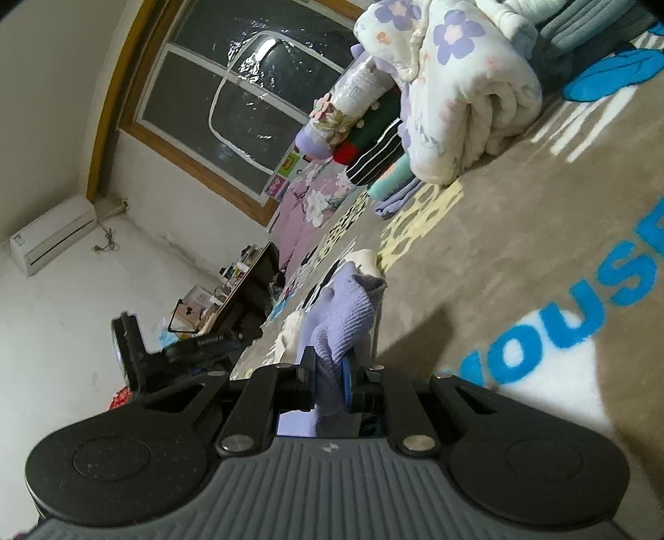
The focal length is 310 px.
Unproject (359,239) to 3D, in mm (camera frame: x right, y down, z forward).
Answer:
(52, -70, 522)

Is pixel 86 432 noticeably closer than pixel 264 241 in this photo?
Yes

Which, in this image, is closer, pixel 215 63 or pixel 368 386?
pixel 368 386

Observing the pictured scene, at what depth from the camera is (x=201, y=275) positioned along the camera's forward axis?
2.418 metres

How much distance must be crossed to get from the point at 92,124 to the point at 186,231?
48.28 inches

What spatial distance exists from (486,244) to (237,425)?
7.12 inches

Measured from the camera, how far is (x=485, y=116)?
20.2 centimetres

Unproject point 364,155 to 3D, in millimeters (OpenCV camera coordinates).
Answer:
(51, -176, 409)

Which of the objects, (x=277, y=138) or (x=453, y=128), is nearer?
(x=453, y=128)

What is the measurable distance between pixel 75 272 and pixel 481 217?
248.5cm

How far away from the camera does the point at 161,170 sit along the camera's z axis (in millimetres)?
2004

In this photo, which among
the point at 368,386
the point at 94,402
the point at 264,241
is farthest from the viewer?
the point at 264,241

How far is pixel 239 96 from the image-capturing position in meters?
1.611

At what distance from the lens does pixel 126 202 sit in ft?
7.367

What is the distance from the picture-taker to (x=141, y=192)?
215.6 cm

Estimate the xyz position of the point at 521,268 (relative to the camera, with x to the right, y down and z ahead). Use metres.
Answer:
(0.100, -0.007, 0.139)

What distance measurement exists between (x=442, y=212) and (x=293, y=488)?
285 millimetres

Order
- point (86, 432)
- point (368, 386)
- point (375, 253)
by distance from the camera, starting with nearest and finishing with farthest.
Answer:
point (86, 432) < point (368, 386) < point (375, 253)

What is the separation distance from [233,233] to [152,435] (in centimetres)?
226.2

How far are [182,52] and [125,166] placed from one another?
3.497ft

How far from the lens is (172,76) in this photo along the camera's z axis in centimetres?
160.8

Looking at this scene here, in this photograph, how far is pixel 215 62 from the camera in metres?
1.512

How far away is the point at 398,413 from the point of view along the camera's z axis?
0.068 metres
